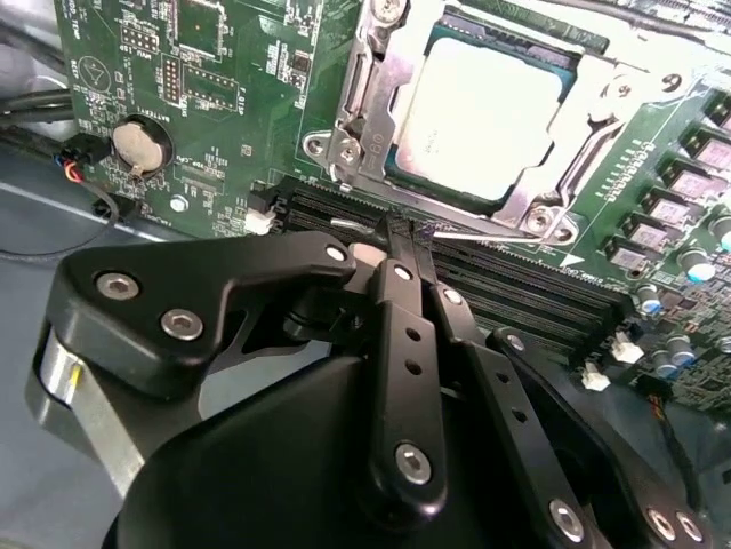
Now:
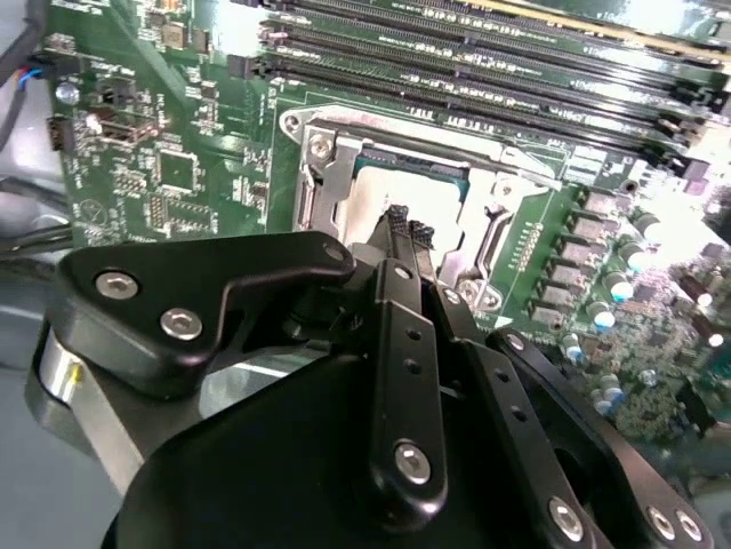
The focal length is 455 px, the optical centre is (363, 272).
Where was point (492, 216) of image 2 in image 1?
[595, 126]
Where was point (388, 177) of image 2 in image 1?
[470, 58]
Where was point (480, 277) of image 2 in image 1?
[559, 203]
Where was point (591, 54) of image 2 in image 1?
out of view
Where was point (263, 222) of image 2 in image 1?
[300, 106]
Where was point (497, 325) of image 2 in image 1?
[564, 263]
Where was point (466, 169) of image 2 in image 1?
[576, 57]
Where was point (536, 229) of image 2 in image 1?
[644, 150]
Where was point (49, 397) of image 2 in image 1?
on the gripper
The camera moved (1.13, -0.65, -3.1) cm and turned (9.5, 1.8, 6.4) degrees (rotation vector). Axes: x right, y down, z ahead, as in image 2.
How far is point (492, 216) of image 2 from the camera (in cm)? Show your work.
In image 1: (595, 126)
Lens distortion: small
Without the rotation = (595, 126) rotated by (-9.5, -1.8, -6.4) degrees = (556, 185)
Disparity in x = 556 − 492 = 64 px
Pixels from centre = 556 − 363 = 193 px
Depth = (focal length × move right − pixels from centre × move ahead) / disparity = (455 × 1.13 − 193 × (-3.1)) / 64 = (514.15 − (-598.3)) / 64 = 1112.45 / 64 = 17.4 cm
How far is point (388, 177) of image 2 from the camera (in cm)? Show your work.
In image 1: (470, 58)
Lens distortion: small
Without the rotation = (470, 58) rotated by (-9.5, -1.8, -6.4) degrees = (430, 136)
Disparity in x = 430 − 388 = 42 px
Pixels from centre = 430 − 363 = 67 px
Depth = (focal length × move right − pixels from centre × move ahead) / disparity = (455 × 1.13 − 67 × (-3.1)) / 42 = (514.15 − (-207.7)) / 42 = 721.85 / 42 = 17.2 cm
